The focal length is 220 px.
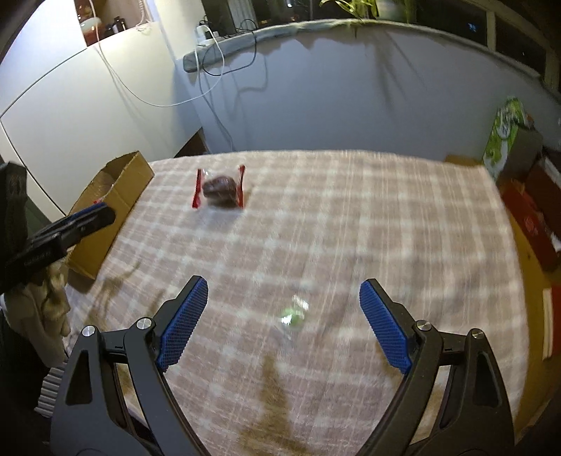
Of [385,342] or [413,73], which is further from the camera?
[413,73]

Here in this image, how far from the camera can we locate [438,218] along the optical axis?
196mm

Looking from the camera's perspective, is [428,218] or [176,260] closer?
[428,218]

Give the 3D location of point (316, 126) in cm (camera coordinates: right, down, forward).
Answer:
(11.8, -32.9, 69.3)

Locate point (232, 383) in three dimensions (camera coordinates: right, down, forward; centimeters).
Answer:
(-4.1, 13.7, 14.1)

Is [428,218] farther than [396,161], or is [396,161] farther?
[396,161]

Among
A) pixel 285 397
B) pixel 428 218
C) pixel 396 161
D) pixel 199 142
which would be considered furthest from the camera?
pixel 199 142

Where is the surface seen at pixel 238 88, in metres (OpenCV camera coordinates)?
(-0.150, -0.463, 0.640)

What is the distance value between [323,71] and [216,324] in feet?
2.212

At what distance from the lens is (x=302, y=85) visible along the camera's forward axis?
58.2 cm

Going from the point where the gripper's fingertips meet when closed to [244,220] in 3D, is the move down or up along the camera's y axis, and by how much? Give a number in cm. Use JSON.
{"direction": "up", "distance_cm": 3.8}

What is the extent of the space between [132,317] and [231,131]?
0.772 metres

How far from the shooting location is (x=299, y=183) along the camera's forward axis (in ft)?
0.899

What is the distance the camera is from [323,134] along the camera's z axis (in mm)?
707

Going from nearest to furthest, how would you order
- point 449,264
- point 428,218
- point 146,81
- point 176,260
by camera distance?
point 449,264 → point 428,218 → point 176,260 → point 146,81

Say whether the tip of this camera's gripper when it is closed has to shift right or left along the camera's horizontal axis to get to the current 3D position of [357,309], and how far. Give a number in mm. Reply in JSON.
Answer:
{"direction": "right", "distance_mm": 62}

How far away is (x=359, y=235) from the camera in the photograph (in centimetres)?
20.9

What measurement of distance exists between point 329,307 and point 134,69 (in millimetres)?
786

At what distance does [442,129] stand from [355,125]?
315 millimetres

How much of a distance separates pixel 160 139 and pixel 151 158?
0.249ft

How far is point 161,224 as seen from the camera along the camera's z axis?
28.5 centimetres

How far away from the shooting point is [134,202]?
0.336 metres

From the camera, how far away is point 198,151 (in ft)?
2.862

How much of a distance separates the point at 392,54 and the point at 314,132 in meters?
0.395

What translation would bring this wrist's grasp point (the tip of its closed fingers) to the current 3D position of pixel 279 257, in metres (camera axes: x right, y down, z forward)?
(-0.003, -0.001, 0.085)

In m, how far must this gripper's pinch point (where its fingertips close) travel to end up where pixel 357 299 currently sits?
0.081

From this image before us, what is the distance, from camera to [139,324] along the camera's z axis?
0.064 m
